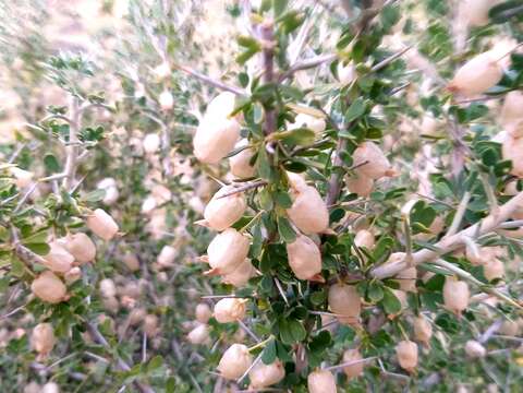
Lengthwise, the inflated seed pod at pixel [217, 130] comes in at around 2 cm.
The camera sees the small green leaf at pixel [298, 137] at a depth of 22 cm.
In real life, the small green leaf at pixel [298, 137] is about 1 cm long.
